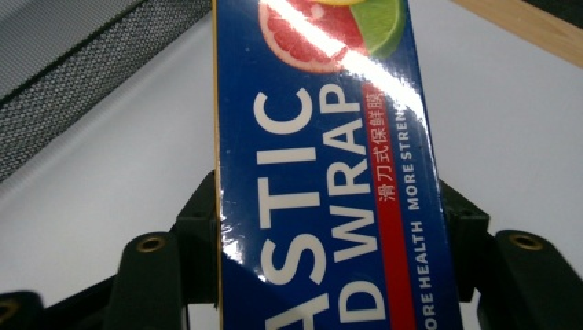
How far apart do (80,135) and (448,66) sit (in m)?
0.316

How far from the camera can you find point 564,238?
0.689ft

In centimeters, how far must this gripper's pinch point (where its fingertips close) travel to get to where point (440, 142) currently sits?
16.7

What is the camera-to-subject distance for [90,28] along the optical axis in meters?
0.281

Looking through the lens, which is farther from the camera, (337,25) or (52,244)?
(52,244)

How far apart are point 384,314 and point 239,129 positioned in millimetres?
56

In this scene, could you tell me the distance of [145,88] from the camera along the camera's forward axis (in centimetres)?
25.5

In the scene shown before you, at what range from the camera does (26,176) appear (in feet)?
0.739

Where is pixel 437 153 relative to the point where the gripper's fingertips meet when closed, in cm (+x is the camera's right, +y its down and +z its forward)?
(10.6, -1.5, 12.0)

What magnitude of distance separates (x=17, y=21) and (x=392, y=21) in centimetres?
36.2

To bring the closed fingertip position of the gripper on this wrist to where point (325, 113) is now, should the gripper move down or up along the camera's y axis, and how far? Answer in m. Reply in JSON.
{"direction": "up", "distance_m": 0.020}

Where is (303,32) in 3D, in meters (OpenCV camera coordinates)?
(0.003, -0.037, 0.084)

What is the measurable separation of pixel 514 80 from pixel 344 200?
0.270 meters

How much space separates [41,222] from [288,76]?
0.231 metres

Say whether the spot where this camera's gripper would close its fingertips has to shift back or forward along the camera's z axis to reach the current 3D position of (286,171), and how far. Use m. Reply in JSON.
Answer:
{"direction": "back", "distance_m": 0.037}

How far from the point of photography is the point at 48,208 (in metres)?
0.216

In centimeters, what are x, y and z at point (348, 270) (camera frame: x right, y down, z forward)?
(1.3, 2.5, 6.9)

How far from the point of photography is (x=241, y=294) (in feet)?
0.223

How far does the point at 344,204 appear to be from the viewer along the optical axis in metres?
0.073

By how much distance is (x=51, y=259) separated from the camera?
203mm

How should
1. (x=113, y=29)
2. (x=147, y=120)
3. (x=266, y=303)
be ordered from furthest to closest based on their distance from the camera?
(x=147, y=120), (x=113, y=29), (x=266, y=303)

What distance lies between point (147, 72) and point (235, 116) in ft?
0.734

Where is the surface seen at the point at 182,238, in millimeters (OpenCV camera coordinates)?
(-27, 18, 73)

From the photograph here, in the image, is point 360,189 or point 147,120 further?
point 147,120

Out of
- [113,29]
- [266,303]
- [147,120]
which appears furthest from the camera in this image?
[147,120]

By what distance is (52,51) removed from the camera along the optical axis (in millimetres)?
271

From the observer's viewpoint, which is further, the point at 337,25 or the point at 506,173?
the point at 506,173
